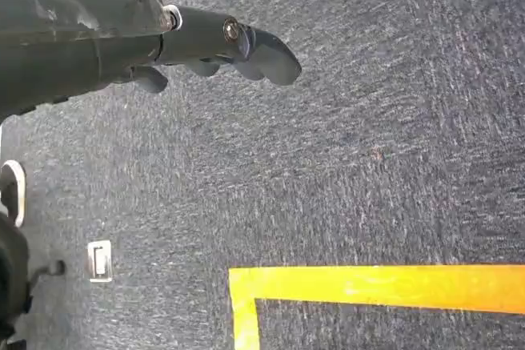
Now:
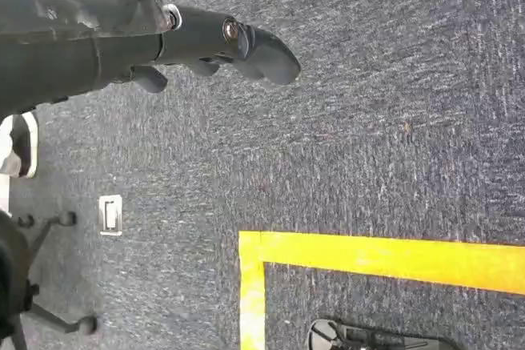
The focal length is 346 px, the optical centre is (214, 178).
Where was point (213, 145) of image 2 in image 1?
[198, 185]
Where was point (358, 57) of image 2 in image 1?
[327, 94]
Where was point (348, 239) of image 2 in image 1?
[335, 270]
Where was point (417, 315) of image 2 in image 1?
[409, 343]
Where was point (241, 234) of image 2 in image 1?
[231, 272]
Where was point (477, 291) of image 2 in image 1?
[463, 312]
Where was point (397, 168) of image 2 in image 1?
[374, 196]
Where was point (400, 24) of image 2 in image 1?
[362, 64]
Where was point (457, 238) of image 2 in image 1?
[437, 261]
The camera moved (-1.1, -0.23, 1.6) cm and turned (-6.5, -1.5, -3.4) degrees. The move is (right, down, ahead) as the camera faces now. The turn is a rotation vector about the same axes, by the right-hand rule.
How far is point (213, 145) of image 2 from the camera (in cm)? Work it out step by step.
Match in image 1: (198, 185)
Lens distortion: small
Corrected for the turn = (198, 185) rotated by (6.5, 1.5, 3.4) degrees = (208, 145)
Shift in x = 208 - 213 = -5 px, too small to triangulate
Estimated depth ~ 77.2 cm
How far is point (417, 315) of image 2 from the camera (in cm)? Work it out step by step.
Match in image 1: (409, 343)
Lens distortion: small
Corrected for the turn = (409, 343) rotated by (6.5, 1.5, 3.4) degrees = (403, 310)
Shift in x = 403 - 417 = -14 px
Pixels from centre = 403 - 214 = 189 px
Depth = (focal length * move right - pixels from centre * move ahead) / shift = (346 * (-1.1) - 189 * 1.6) / (-14) = (-380.6 - 302.4) / (-14) = -683 / (-14) = 48.8 cm
